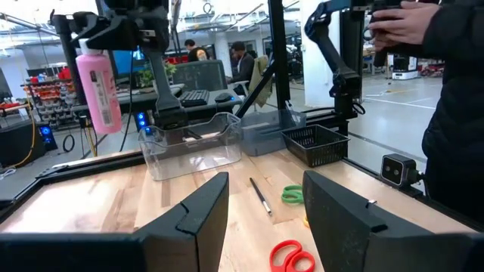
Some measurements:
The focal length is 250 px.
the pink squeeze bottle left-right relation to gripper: left
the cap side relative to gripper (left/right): left
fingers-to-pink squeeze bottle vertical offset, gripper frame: up: 2.8 centimetres
